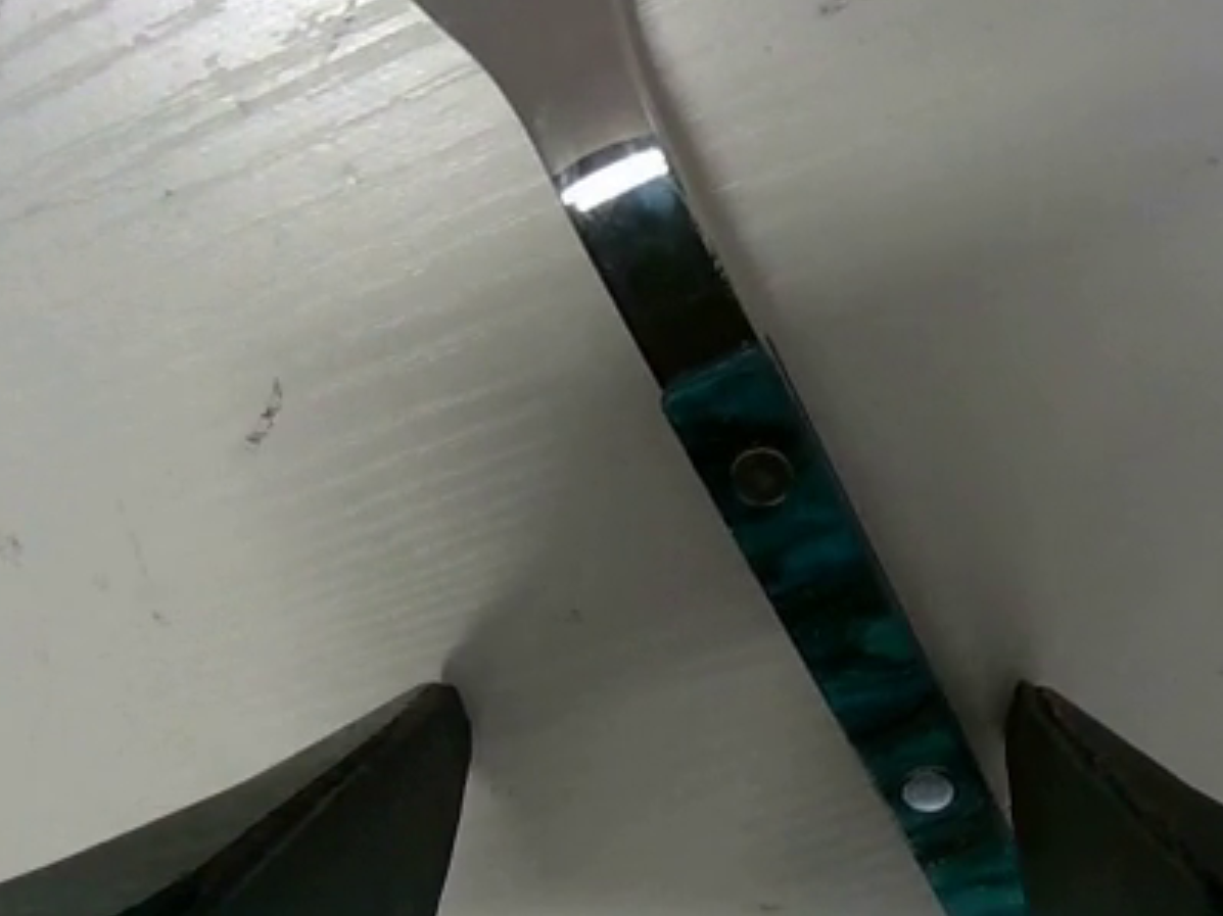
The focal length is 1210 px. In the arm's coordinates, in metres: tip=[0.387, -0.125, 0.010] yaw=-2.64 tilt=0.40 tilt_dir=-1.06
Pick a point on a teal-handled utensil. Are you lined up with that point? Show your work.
Teal-handled utensil: at (786, 513)
Where the gripper would land: (735, 708)
Offset right in the image ≈ 0.006 m
Offset up in the image ≈ 0.030 m
Image right, in the arm's axes = (cos(yaw), sin(yaw)) = (cos(-2.64), sin(-2.64)) = (-0.877, -0.481)
Image up, in the arm's axes = (-sin(yaw), cos(yaw)) = (0.481, -0.877)
Move = offset right × image right + offset up × image up = 0.006 × (-0.877, -0.481) + 0.030 × (0.481, -0.877) = (0.009, -0.029) m
Target = tip + move = (0.387, -0.125) + (0.009, -0.029) = (0.396, -0.154) m
Distance to move = √(0.009² + (-0.029)²) = 0.030 m
Lined up (within 0.02 m)? 0.030 ≥ 0.02, so no
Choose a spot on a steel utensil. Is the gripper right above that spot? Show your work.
Steel utensil: at (740, 458)
Where the gripper would land: (735, 708)
Offset right in the image ≈ 0.002 m
Offset up in the image ≈ 0.037 m
Image right, in the arm's axes = (cos(yaw), sin(yaw)) = (cos(-2.64), sin(-2.64)) = (-0.877, -0.481)
Image up, in the arm's axes = (-sin(yaw), cos(yaw)) = (0.481, -0.877)
Move = offset right × image right + offset up × image up = 0.002 × (-0.877, -0.481) + 0.037 × (0.481, -0.877) = (0.016, -0.033) m
Target = tip + move = (0.387, -0.125) + (0.016, -0.033) = (0.403, -0.158) m
Distance to move = √(0.016² + (-0.033)²) = 0.037 m
Lined up (within 0.02 m)? 0.037 ≥ 0.02, so no
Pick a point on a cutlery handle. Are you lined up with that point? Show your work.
Cutlery handle: at (835, 577)
Where the gripper would land: (735, 708)
Offset right in the image ≈ 0.012 m
Offset up in the image ≈ 0.022 m
Image right, in the arm's axes = (cos(yaw), sin(yaw)) = (cos(-2.64), sin(-2.64)) = (-0.877, -0.481)
Image up, in the arm's axes = (-sin(yaw), cos(yaw)) = (0.481, -0.877)
Move = offset right × image right + offset up × image up = 0.012 × (-0.877, -0.481) + 0.022 × (0.481, -0.877) = (0.000, -0.025) m
Target = tip + move = (0.387, -0.125) + (0.000, -0.025) = (0.387, -0.150) m
Distance to move = √(0.000² + (-0.025)²) = 0.025 m
Lined up (within 0.02 m)? 0.025 ≥ 0.02, so no
